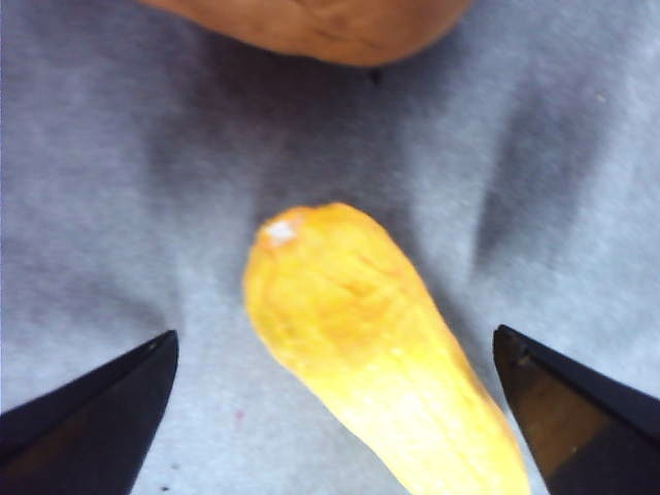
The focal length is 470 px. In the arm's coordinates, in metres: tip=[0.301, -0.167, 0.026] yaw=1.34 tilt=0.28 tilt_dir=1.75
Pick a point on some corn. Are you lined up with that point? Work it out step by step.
Corn: at (371, 350)
Spot straight below the gripper: (337, 343)
Gap right in the image ≈ 0.001 m
Gap up in the image ≈ 0.010 m
Image right, in the arm's axes = (cos(yaw), sin(yaw)) = (cos(1.34), sin(1.34)) = (0.229, 0.973)
Image up, in the arm's axes = (-sin(yaw), cos(yaw)) = (-0.973, 0.229)
Move = gap right × image right + gap up × image up = 0.001 × (0.229, 0.973) + 0.010 × (-0.973, 0.229) = (-0.010, 0.003) m
Target = tip + move = (0.301, -0.167) + (-0.010, 0.003) = (0.291, -0.164) m
Length of the move = √((-0.010)² + 0.003²) = 0.010 m
Lined up (within 0.02 m)? 0.010 < 0.02, so yes
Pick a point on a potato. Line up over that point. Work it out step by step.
Potato: at (320, 26)
Spot straight below the gripper: (337, 343)
Gap right in the image ≈ -0.011 m
Gap up in the image ≈ 0.076 m
Image right, in the arm's axes = (cos(yaw), sin(yaw)) = (cos(1.34), sin(1.34)) = (0.229, 0.973)
Image up, in the arm's axes = (-sin(yaw), cos(yaw)) = (-0.973, 0.229)
Move = gap right × image right + gap up × image up = -0.011 × (0.229, 0.973) + 0.076 × (-0.973, 0.229) = (-0.076, 0.007) m
Target = tip + move = (0.301, -0.167) + (-0.076, 0.007) = (0.225, -0.160) m
Length of the move = √((-0.076)² + 0.007²) = 0.076 m
Lined up already (within 0.02 m)? 0.076 ≥ 0.02, so no
